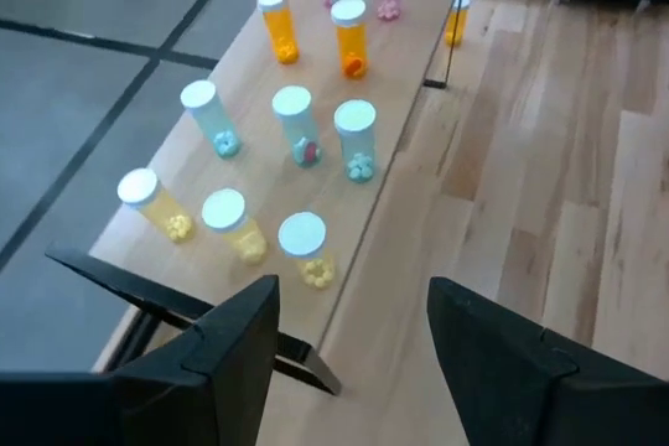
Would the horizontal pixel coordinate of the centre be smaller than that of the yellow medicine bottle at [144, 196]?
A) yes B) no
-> B)
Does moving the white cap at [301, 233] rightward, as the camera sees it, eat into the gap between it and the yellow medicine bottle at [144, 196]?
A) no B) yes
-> A)
